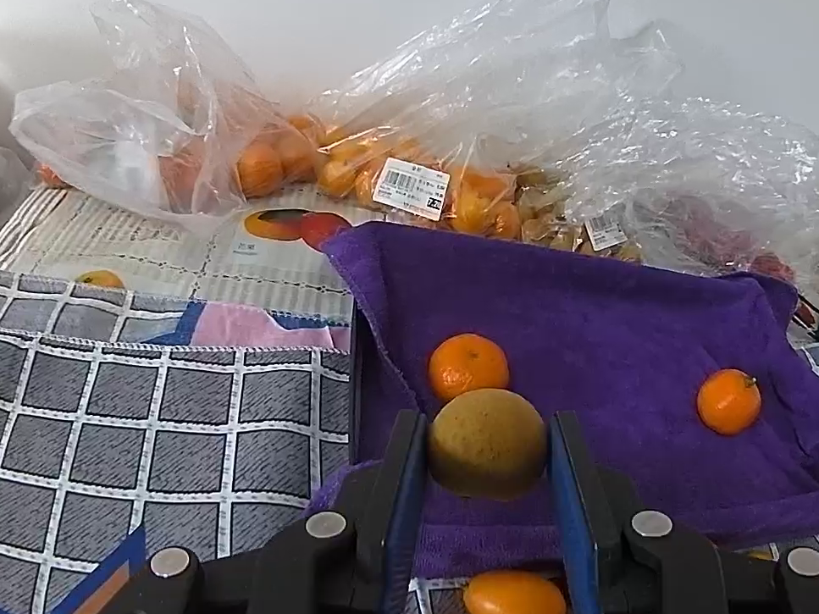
what depth is the purple towel located at (614, 341) at
approx. 354 millimetres
Looking at the dull yellowish-brown round fruit located at (487, 440), how wide is it?
approx. 25 millimetres
Could you estimate how far the dull yellowish-brown round fruit located at (487, 440) is from the camera?
approx. 105 millimetres
